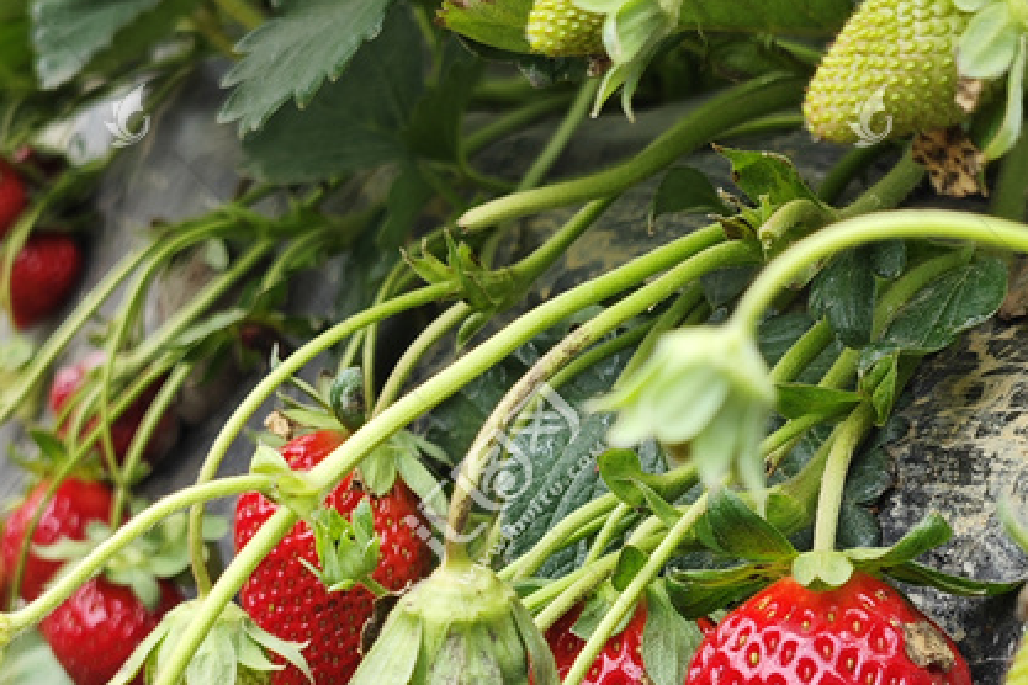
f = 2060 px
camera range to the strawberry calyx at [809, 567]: 259 mm.
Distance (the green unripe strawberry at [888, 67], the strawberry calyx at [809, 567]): 62 mm.
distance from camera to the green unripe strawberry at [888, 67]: 242 mm.
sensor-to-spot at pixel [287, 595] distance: 328 mm.
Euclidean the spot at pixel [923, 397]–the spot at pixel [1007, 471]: 27 mm.
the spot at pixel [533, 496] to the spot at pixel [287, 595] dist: 43 mm.
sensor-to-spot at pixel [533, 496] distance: 320 mm.
